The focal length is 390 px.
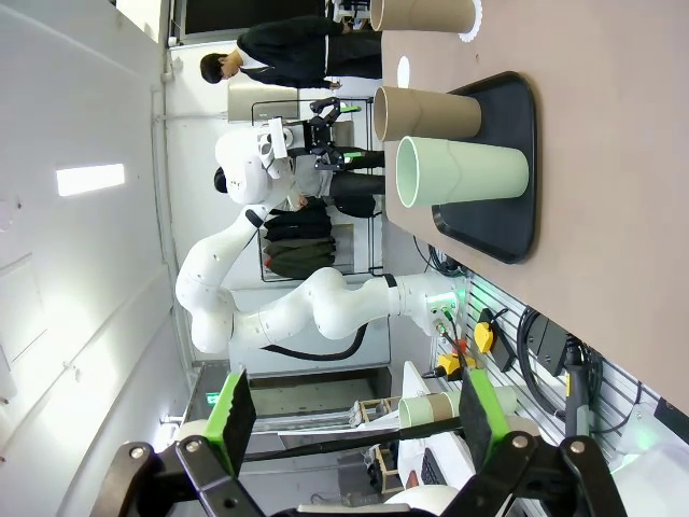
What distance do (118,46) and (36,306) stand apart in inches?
104.17

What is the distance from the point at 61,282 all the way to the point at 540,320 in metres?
2.87

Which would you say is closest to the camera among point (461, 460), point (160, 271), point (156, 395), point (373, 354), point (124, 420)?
point (461, 460)

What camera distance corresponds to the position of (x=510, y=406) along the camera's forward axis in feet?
2.48

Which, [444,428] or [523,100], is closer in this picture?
[523,100]

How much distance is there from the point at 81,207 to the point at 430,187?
10.088ft

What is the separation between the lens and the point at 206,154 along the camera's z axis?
4.42 metres

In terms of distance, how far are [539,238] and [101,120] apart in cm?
362.0

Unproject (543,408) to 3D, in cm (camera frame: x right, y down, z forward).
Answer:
(37.4, 26.8, 65.0)

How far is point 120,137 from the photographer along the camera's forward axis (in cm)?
321.2

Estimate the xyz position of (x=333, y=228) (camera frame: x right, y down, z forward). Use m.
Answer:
(-0.164, -0.467, 4.594)

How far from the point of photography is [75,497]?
75.01 inches

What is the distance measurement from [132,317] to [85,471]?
63.33 inches

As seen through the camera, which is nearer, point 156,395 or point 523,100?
point 523,100

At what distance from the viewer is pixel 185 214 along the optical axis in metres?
4.57

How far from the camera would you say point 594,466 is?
0.08m

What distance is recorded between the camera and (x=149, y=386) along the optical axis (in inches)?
142.25

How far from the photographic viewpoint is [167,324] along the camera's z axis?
433.6 centimetres

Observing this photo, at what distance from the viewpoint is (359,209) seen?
4264 mm

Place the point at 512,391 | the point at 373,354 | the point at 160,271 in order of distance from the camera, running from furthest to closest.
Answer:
the point at 373,354
the point at 160,271
the point at 512,391

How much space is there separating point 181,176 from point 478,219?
180.99 inches

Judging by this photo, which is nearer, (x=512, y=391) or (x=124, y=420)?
(x=512, y=391)

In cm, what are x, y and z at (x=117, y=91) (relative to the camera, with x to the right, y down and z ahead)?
(-222.8, -172.5, 306.9)
